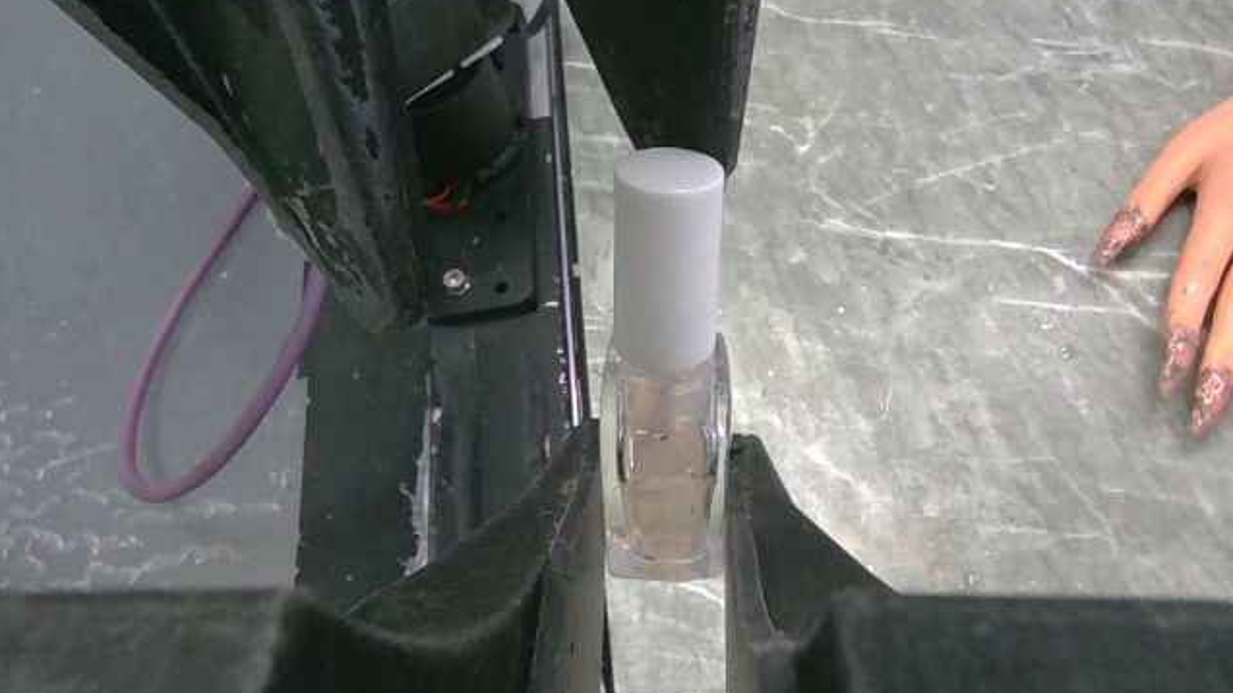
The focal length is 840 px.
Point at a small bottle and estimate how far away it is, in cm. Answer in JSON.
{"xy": [664, 395], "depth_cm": 12.9}
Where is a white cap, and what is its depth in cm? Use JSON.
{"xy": [670, 179], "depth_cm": 11.5}
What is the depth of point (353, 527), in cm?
35.1
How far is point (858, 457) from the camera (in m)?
0.35
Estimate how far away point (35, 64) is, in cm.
49.8
